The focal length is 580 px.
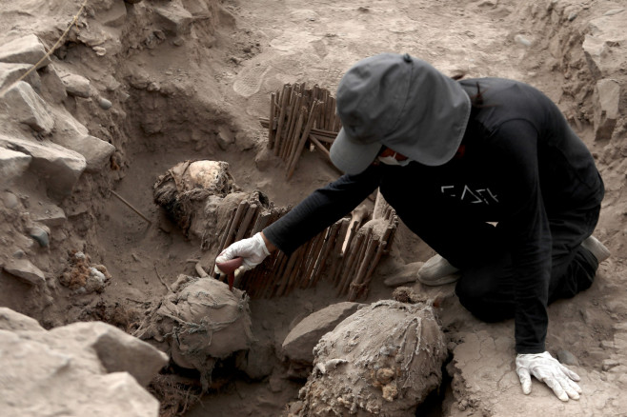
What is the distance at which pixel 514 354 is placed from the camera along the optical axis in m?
2.42

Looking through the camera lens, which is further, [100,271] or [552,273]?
[100,271]

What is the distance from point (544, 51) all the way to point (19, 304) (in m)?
4.46

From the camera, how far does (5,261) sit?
7.93ft

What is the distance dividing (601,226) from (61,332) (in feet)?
9.43

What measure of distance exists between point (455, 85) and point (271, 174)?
2.20 meters

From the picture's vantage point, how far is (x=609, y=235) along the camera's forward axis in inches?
125

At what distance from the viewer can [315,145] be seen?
3.94 m

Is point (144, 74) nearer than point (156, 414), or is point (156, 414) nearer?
point (156, 414)

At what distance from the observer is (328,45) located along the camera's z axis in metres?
5.06

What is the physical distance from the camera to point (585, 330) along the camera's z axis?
256cm

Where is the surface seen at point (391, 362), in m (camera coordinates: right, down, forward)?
(0.31, 0.62, 2.34)

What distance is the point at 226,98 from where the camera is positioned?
4379 millimetres

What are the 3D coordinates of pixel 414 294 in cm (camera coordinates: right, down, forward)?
(51, 43, 291)

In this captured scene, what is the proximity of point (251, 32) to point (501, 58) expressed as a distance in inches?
87.1

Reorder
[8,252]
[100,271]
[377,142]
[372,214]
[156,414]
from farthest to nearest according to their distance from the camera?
[372,214] > [100,271] > [8,252] > [377,142] > [156,414]

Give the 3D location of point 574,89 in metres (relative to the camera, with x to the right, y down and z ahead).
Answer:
(1.93, -0.88, 4.27)

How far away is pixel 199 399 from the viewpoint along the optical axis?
275 centimetres

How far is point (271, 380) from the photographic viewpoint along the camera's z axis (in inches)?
115

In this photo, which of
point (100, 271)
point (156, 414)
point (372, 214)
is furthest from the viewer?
point (372, 214)

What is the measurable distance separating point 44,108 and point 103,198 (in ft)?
2.41

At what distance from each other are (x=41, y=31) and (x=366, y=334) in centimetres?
265
